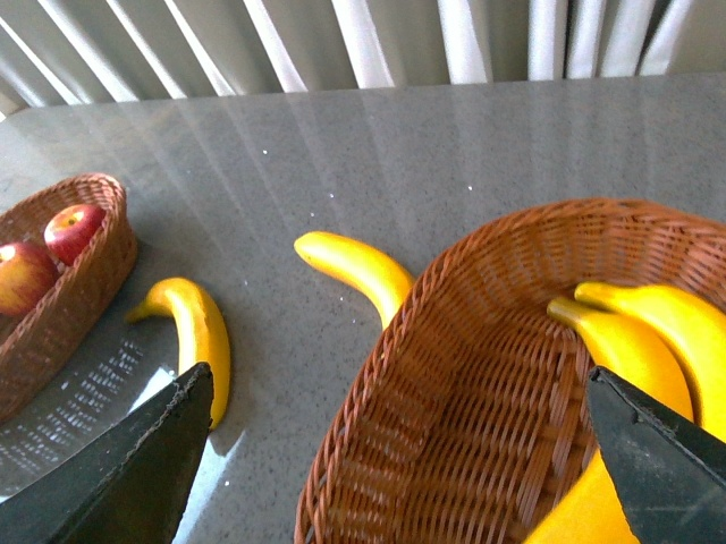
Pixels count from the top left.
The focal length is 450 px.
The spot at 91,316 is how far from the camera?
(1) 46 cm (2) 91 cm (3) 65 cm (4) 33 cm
1
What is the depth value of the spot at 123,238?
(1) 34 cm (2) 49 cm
2
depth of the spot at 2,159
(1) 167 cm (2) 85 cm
2
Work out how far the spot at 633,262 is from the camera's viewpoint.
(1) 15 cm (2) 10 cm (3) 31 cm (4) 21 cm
3
